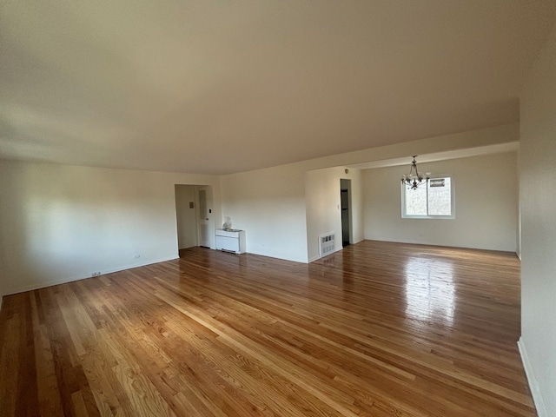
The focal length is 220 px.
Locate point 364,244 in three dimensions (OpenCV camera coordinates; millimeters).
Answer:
(2790, 1164, 7172)

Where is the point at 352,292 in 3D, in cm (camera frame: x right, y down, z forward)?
(119, 134, 355)

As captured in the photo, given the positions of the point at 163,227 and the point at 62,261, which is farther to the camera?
the point at 163,227

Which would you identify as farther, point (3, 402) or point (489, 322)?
point (489, 322)

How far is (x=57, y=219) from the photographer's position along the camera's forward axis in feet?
14.6

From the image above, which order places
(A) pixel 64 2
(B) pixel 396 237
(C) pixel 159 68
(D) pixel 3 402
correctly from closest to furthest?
(A) pixel 64 2 → (C) pixel 159 68 → (D) pixel 3 402 → (B) pixel 396 237

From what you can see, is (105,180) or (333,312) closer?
(333,312)

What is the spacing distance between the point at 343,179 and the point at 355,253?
7.87ft

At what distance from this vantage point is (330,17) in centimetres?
108

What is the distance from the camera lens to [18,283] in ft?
13.3

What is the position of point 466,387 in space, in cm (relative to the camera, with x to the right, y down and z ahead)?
(147, 139, 172)

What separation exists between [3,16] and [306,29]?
1.38m

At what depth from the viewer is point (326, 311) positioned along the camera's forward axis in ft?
9.75

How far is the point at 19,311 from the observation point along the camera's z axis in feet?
10.8

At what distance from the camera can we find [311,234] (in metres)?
5.39

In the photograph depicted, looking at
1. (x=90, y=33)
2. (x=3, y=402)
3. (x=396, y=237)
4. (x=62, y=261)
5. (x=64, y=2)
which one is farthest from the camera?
(x=396, y=237)

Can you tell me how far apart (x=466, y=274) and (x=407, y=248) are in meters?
2.26

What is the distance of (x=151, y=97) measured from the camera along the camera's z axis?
6.01 feet

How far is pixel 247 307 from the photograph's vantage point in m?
3.16

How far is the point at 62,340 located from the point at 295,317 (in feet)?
8.82

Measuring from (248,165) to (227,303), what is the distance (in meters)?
3.23

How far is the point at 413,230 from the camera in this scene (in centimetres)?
701

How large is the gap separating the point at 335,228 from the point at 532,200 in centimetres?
468
